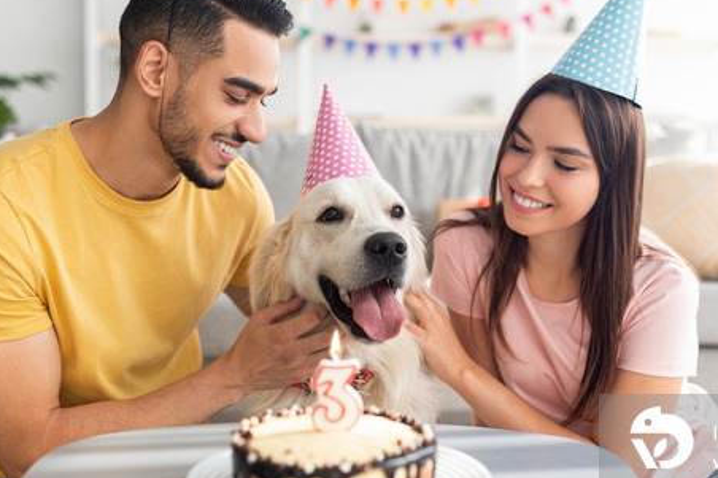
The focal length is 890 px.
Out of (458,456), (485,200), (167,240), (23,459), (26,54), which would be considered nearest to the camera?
(458,456)

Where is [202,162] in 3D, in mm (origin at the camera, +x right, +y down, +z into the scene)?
(-281, -137, 1596)

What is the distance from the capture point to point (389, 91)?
6694mm

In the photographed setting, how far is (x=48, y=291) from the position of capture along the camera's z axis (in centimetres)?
152

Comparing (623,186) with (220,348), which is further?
(220,348)

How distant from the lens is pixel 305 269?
1735 mm

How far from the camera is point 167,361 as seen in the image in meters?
1.76

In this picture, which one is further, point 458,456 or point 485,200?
point 485,200

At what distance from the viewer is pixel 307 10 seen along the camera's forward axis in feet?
20.4

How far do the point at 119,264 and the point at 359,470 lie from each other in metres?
0.89

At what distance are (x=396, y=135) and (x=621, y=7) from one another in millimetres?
2138

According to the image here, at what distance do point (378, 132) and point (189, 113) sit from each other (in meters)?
2.24

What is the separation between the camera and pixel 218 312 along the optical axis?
292cm

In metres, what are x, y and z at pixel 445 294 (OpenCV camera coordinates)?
(0.18, 0.12, 1.88)

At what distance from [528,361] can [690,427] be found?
313mm

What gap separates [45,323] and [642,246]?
112 cm

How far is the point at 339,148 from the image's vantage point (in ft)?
6.01

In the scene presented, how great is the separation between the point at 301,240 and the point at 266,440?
0.82 metres

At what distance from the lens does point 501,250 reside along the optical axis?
181 centimetres

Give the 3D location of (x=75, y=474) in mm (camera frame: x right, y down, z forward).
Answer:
(-321, 266, 1018)

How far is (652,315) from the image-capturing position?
1.64 m

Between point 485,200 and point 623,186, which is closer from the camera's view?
point 623,186

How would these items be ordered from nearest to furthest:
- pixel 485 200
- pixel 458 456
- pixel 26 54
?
pixel 458 456, pixel 485 200, pixel 26 54
